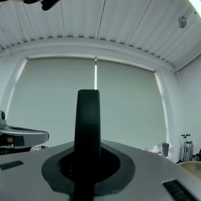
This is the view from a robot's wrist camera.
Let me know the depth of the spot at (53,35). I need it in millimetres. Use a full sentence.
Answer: Measured from the camera, the spot at (53,35) is 1048 mm away.
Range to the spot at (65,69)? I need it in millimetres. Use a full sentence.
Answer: In camera coordinates, the spot at (65,69) has a depth of 1222 mm.
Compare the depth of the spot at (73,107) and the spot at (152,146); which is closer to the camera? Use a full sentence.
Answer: Looking at the spot at (73,107) and the spot at (152,146), the camera sits closer to the spot at (73,107).
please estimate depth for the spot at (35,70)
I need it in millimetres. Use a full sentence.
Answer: From where the picture was taken, the spot at (35,70) is about 1065 mm away.
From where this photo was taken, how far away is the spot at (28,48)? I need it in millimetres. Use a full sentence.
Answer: The photo places the spot at (28,48) at a depth of 968 mm.
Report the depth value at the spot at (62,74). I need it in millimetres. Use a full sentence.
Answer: Measured from the camera, the spot at (62,74) is 1182 mm away.
